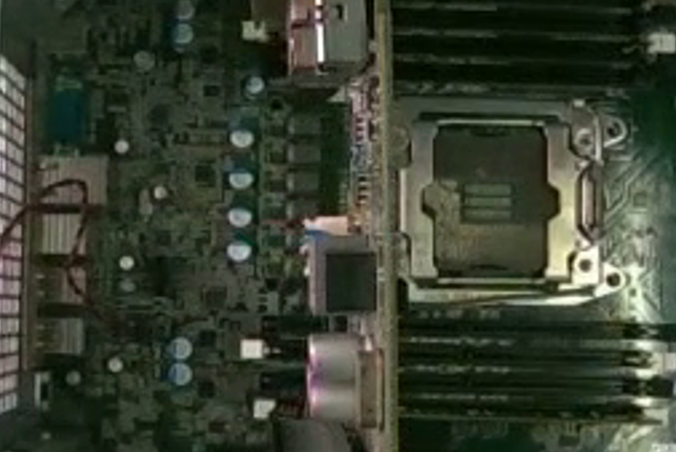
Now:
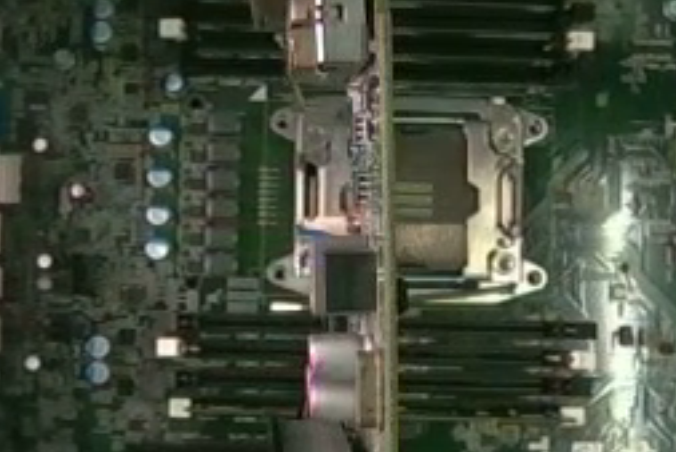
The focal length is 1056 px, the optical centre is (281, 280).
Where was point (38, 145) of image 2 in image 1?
[120, 147]
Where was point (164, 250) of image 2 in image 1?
[245, 251]
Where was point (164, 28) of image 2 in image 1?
[246, 29]
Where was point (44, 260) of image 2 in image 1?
[125, 262]
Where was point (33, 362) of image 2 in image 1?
[115, 364]
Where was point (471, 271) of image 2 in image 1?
[552, 273]
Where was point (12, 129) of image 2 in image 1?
[91, 131]
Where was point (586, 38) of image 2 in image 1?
[668, 41]
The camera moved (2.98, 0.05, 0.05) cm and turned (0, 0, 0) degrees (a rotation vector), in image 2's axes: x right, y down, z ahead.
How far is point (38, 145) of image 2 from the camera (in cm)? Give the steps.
Same point in image 1: (120, 147)
Lens distortion: small
Corrected for the turn = (120, 147) rotated by (0, 0, 0) degrees = (120, 147)
Disparity in x = 120 - 38 = 82 px
Pixels from centre = 120 - 281 = -161 px
Depth = (focal length * move right - pixels from centre * move ahead) / disparity = (1056 * 2.98 - (-161) * 0.05) / 82 = (3146.88 - (-8.05)) / 82 = 3154.93 / 82 = 38.5 cm
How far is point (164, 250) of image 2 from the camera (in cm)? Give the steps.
Same point in image 1: (245, 251)
Lens distortion: small
Corrected for the turn = (245, 251) rotated by (0, 0, 0) degrees = (245, 251)
Disparity in x = 245 - 164 = 81 px
Pixels from centre = 245 - 281 = -36 px
Depth = (focal length * move right - pixels from centre * move ahead) / disparity = (1056 * 2.98 - (-36) * 0.05) / 81 = (3146.88 - (-1.8)) / 81 = 3148.68 / 81 = 38.9 cm
